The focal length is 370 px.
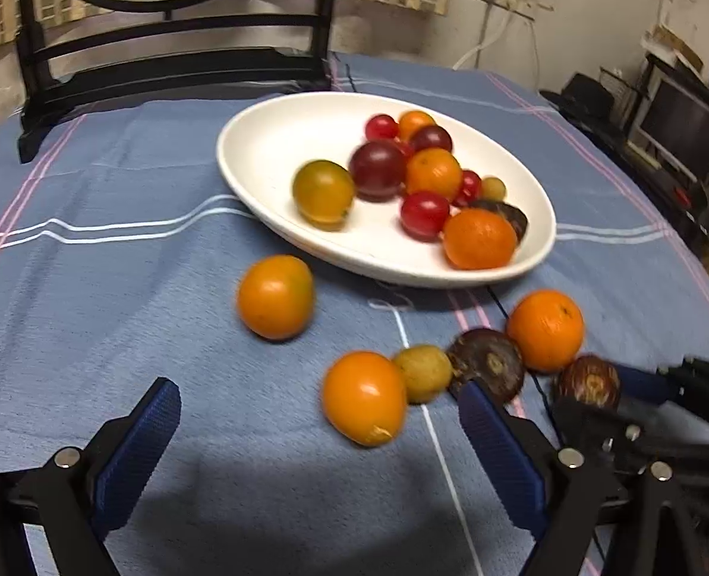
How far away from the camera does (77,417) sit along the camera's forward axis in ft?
0.396

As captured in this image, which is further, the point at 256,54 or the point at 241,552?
the point at 256,54

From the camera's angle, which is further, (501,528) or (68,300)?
(68,300)

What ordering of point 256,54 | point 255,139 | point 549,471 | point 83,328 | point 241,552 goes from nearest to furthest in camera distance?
point 549,471, point 241,552, point 83,328, point 255,139, point 256,54

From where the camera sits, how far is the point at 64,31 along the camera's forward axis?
0.598 m

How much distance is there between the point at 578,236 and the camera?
28.9 cm

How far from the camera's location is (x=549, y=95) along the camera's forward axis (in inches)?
41.09

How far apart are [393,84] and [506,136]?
0.588ft

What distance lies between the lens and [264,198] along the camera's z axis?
22.5 centimetres

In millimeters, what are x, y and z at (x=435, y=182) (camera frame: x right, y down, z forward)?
(56, -71, 236)

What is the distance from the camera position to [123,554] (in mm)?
91

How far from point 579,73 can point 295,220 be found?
143.4cm

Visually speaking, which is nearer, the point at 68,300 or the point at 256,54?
the point at 68,300

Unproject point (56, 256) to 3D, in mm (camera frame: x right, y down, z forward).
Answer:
(-188, -20, 175)

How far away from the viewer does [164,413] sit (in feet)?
0.308

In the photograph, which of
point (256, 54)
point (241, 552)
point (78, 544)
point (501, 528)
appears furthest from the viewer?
point (256, 54)

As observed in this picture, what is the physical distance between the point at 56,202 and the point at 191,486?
238 millimetres

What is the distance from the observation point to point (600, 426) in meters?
0.132

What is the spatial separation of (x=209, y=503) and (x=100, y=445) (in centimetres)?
6.7

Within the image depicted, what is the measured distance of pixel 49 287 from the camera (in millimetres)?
160

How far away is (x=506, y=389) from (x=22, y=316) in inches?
10.24

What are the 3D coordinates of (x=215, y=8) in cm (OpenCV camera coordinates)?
(-36.1, -77.6, 73.2)

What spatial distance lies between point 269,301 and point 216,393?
0.155 ft
